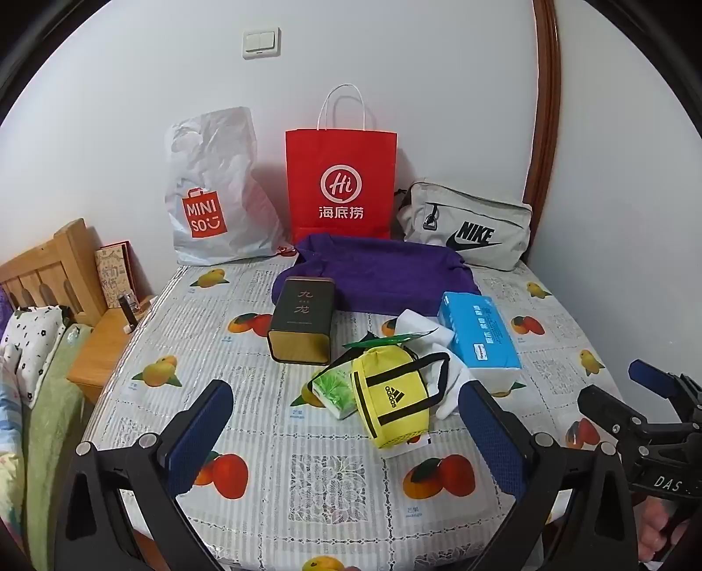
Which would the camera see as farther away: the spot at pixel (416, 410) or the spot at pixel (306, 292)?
The spot at pixel (306, 292).
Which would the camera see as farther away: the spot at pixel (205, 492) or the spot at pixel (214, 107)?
The spot at pixel (214, 107).
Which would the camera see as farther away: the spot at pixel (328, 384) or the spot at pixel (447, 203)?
The spot at pixel (447, 203).
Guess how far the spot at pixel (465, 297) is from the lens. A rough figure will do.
40 cm.
